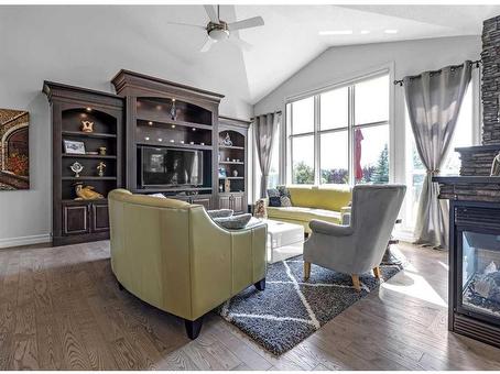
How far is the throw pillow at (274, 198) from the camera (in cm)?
528.7
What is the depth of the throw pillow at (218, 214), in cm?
271.1
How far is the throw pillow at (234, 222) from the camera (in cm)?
210.2
